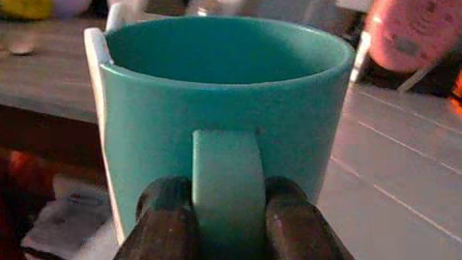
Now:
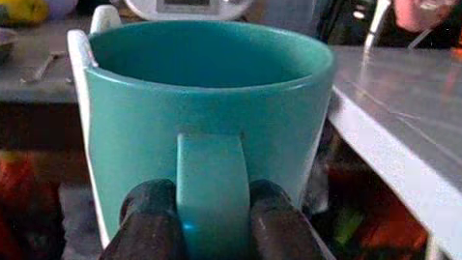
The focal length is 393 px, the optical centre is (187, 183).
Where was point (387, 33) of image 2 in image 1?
[369, 69]
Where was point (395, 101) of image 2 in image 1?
hidden
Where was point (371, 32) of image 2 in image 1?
[355, 67]
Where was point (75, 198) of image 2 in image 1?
[65, 190]
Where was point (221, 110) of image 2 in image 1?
moved
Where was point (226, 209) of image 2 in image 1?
moved
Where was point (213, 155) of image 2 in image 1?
moved
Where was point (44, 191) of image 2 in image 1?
[45, 178]
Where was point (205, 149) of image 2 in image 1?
moved
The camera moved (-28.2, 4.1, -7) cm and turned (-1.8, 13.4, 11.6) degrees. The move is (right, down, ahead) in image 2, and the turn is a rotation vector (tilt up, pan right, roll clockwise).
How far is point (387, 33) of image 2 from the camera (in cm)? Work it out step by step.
Same point in image 1: (369, 69)
Lens distortion: small
Without the rotation = (369, 69) rotated by (1.8, -13.4, -11.6) degrees = (243, 40)
Shift in x = 243 - 387 = -144 px
Pixels from centre = 243 - 187 = 56 px
Depth = (focal length * move right - pixels from centre * move ahead) / shift = (393 * (-28.2) - 56 * (-7)) / (-144) = (-11082.6 - (-392)) / (-144) = -10690.6 / (-144) = 74.2 cm
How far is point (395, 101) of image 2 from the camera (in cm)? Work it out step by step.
Same point in image 1: hidden, so can't triangulate
Estimated depth: about 44.8 cm
